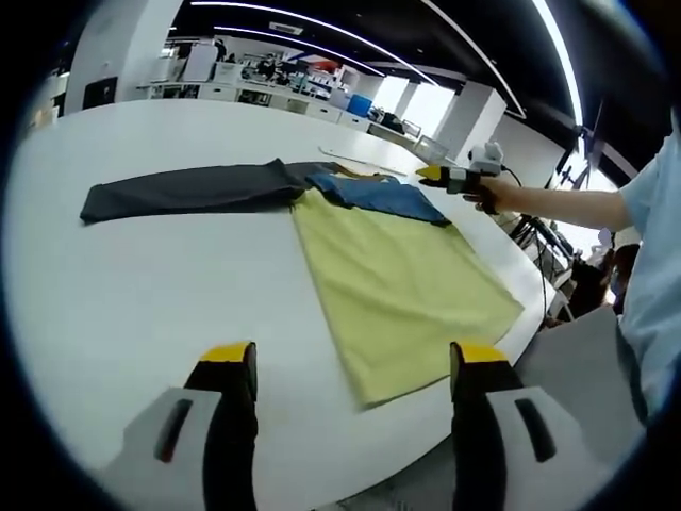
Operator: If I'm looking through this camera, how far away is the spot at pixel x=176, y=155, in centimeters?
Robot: 26.4cm
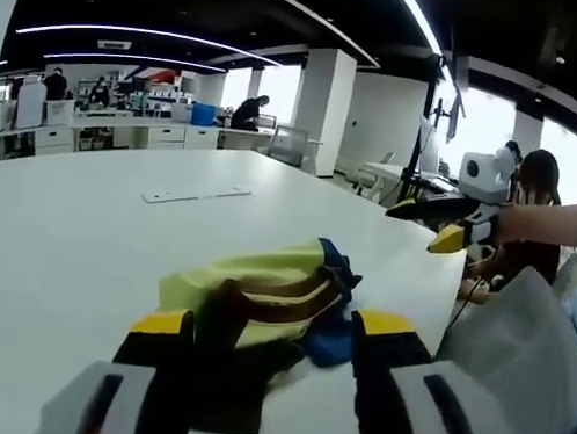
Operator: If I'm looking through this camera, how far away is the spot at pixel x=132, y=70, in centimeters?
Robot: 445.0cm
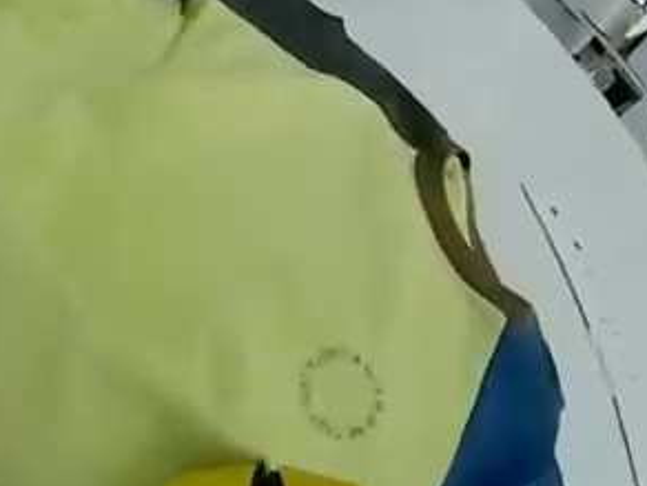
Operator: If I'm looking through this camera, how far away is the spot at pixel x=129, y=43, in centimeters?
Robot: 20.2cm
